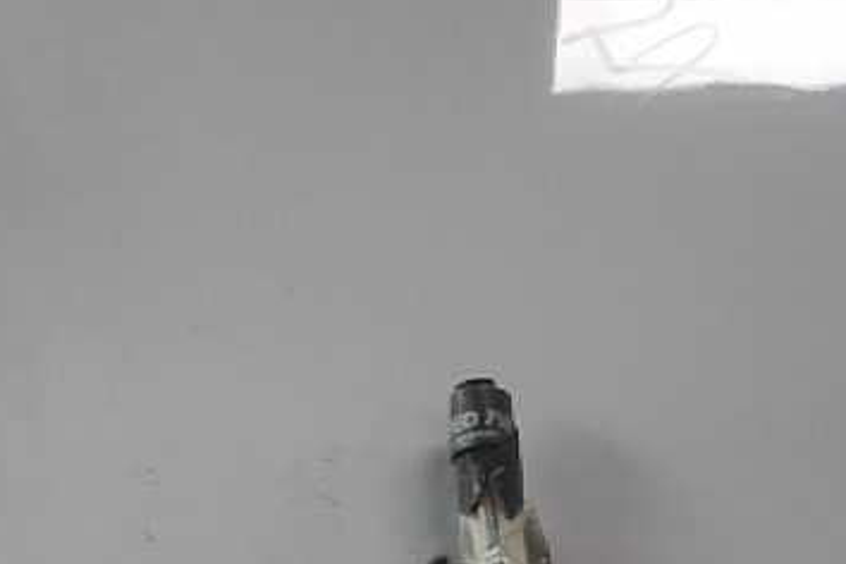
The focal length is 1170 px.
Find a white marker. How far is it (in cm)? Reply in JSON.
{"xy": [498, 534], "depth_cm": 34.6}
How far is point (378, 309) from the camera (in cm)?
39.2
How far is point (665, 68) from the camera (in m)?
0.41
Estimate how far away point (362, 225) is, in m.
0.40
